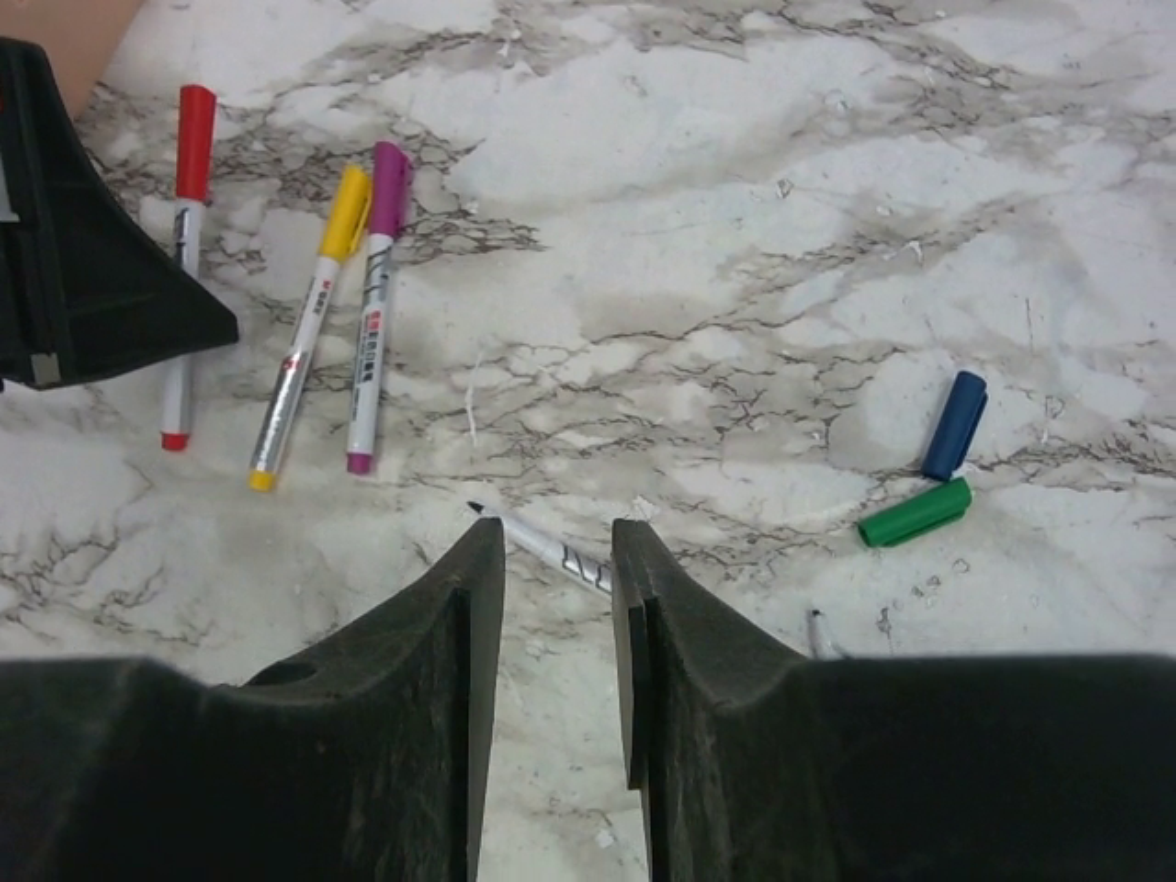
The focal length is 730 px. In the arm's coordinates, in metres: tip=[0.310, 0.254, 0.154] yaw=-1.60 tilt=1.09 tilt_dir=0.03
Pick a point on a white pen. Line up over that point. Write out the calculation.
White pen: at (594, 574)
Where the gripper would land: (609, 563)
Error right in the picture ≈ -0.006 m
Error up in the picture ≈ -0.004 m
Picture right, in the arm's axes = (cos(yaw), sin(yaw)) = (cos(-1.60), sin(-1.60)) = (-0.029, -1.000)
Picture up, in the arm's axes = (-sin(yaw), cos(yaw)) = (1.000, -0.029)
Move = error right × picture right + error up × picture up = -0.006 × (-0.029, -1.000) + (-0.004) × (1.000, -0.029) = (-0.004, 0.006) m
New position = tip + move = (0.310, 0.254) + (-0.004, 0.006) = (0.306, 0.260) m
Distance to move = √((-0.004)² + 0.006²) = 0.007 m
Lined up already (within 0.02 m)? 0.007 < 0.02, so yes
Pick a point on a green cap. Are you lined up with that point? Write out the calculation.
Green cap: at (945, 504)
Where the gripper would land: (609, 563)
Error right in the picture ≈ 0.125 m
Error up in the picture ≈ 0.019 m
Picture right, in the arm's axes = (cos(yaw), sin(yaw)) = (cos(-1.60), sin(-1.60)) = (-0.029, -1.000)
Picture up, in the arm's axes = (-sin(yaw), cos(yaw)) = (1.000, -0.029)
Move = error right × picture right + error up × picture up = 0.125 × (-0.029, -1.000) + 0.019 × (1.000, -0.029) = (0.015, -0.126) m
New position = tip + move = (0.310, 0.254) + (0.015, -0.126) = (0.325, 0.128) m
Distance to move = √(0.015² + (-0.126)²) = 0.127 m
Lined up (within 0.02 m)? 0.127 ≥ 0.02, so no
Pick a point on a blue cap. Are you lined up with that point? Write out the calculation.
Blue cap: at (969, 390)
Where the gripper would land: (609, 563)
Error right in the picture ≈ 0.137 m
Error up in the picture ≈ 0.061 m
Picture right, in the arm's axes = (cos(yaw), sin(yaw)) = (cos(-1.60), sin(-1.60)) = (-0.029, -1.000)
Picture up, in the arm's axes = (-sin(yaw), cos(yaw)) = (1.000, -0.029)
Move = error right × picture right + error up × picture up = 0.137 × (-0.029, -1.000) + 0.061 × (1.000, -0.029) = (0.057, -0.139) m
New position = tip + move = (0.310, 0.254) + (0.057, -0.139) = (0.367, 0.115) m
Distance to move = √(0.057² + (-0.139)²) = 0.150 m
Lined up (within 0.02 m)? 0.150 ≥ 0.02, so no
